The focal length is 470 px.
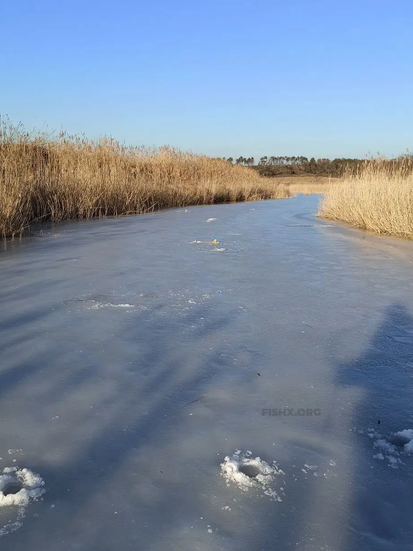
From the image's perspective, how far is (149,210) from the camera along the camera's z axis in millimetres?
10810

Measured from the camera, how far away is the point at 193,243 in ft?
18.5

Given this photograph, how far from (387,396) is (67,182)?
7.69m

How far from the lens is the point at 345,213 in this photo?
29.2 ft

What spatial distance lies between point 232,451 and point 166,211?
9996 millimetres

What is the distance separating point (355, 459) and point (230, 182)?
15477 mm

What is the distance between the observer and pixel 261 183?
19295 mm

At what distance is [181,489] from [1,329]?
159 cm

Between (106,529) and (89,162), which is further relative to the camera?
(89,162)

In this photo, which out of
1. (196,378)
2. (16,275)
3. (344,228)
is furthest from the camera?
(344,228)

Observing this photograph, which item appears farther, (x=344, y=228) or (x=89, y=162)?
(x=89, y=162)

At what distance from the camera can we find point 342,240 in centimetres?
630

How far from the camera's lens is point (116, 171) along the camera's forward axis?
10.4 m

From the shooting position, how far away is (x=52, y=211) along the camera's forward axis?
797 cm

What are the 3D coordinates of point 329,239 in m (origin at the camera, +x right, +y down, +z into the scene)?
(1.66, -0.49, 6.40)

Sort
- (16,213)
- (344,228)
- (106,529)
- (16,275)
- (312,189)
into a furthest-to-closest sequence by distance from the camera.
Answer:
(312,189) > (344,228) > (16,213) > (16,275) > (106,529)

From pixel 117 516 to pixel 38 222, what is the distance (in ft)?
24.1

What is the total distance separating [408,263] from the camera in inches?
182

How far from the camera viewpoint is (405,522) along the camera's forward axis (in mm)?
1133

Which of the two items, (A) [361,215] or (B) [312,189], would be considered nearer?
(A) [361,215]

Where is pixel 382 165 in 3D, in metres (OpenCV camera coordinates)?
(3.25, -2.04, 8.82)

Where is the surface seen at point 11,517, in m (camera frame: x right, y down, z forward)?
(-0.46, 0.58, 1.12)

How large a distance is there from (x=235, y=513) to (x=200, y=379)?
780mm
